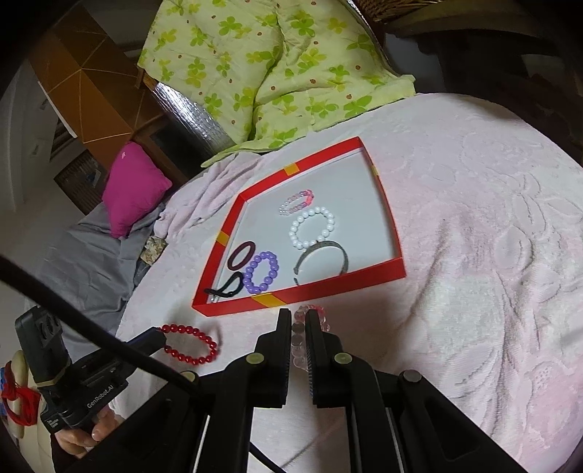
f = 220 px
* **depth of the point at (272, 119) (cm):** 71.8
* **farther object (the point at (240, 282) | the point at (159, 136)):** point at (159, 136)
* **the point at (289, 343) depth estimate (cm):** 9.1
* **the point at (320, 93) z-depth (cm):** 60.7
